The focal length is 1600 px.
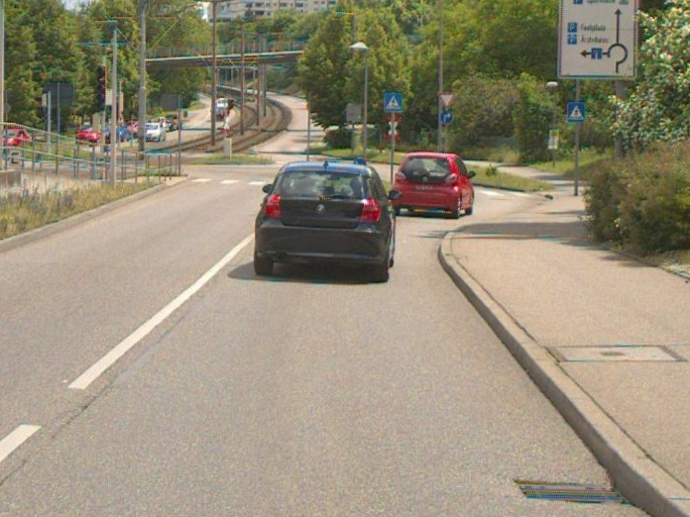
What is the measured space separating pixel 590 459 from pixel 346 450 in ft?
4.35

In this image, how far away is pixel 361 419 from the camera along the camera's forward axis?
31.9 feet

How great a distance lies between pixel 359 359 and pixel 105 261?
9432 millimetres

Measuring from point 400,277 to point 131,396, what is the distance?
10.8m

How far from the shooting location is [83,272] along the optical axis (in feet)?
64.4

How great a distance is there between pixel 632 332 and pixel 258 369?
3807mm

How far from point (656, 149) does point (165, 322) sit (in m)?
13.1

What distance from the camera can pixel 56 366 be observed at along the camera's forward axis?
11317mm

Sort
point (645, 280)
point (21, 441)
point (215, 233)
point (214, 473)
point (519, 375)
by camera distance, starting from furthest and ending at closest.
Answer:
point (215, 233) > point (645, 280) > point (519, 375) > point (21, 441) > point (214, 473)

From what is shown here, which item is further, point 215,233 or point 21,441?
point 215,233

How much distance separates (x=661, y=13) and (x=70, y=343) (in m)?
20.7

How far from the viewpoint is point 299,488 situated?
7586 mm

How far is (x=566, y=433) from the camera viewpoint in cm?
958

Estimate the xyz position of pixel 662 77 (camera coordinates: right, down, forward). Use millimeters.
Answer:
(5357, -2925, 27479)

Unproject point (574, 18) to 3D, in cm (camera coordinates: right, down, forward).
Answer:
(420, -420, 2956)

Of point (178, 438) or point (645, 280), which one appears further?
point (645, 280)

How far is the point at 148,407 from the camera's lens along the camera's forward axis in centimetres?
977

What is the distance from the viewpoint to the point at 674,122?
26904mm

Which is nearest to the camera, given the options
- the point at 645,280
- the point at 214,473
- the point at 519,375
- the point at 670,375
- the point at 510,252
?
the point at 214,473

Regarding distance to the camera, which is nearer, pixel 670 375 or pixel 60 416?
pixel 60 416

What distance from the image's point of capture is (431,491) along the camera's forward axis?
7.70m

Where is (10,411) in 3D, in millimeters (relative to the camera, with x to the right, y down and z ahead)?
(-1969, 860, 9370)

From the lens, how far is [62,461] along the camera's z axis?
25.8ft
